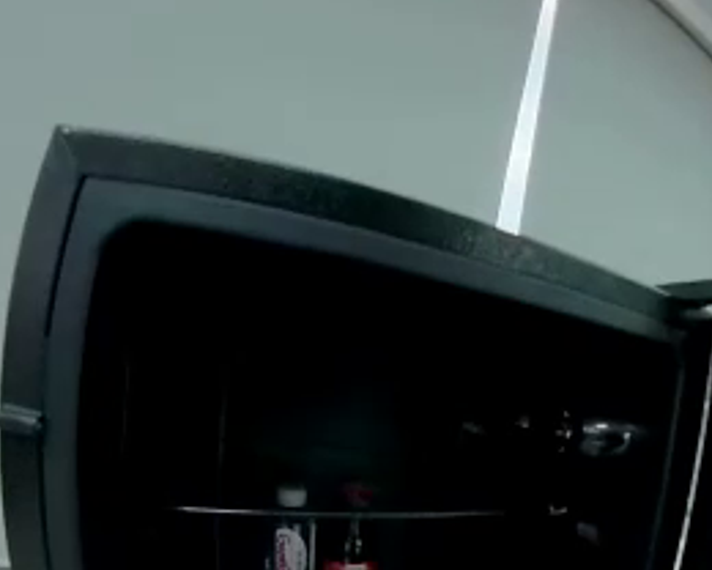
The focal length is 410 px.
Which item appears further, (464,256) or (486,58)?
(486,58)

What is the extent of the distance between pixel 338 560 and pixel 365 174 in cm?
77.2

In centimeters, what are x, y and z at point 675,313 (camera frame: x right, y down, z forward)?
(20.0, 0.8, 21.3)

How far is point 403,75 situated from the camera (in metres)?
1.002

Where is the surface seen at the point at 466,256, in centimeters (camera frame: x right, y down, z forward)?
(5.0, -1.5, 19.1)

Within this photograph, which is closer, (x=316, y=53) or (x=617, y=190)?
(x=316, y=53)

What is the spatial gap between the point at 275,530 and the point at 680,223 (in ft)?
5.072

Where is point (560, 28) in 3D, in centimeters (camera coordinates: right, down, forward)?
(55.0, -83.7, 114.9)

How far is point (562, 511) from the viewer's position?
0.884 feet

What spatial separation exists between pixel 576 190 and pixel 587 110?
28.2 centimetres

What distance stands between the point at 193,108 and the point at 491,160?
679 millimetres

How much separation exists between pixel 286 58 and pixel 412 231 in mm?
905

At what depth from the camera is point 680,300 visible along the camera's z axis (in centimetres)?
21.5

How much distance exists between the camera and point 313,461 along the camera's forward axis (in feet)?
1.480

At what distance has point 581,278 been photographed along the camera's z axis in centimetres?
20.2

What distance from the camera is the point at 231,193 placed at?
0.588 ft

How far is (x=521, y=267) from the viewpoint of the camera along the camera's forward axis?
0.643 ft

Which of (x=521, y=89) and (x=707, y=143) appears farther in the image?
(x=707, y=143)

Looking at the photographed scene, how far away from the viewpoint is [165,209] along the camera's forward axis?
17.5 centimetres

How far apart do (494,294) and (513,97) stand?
1.076 metres

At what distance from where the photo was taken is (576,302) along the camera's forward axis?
0.653 feet

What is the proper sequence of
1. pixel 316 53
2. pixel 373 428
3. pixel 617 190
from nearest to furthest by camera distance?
1. pixel 373 428
2. pixel 316 53
3. pixel 617 190

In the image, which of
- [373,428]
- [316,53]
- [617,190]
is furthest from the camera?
[617,190]
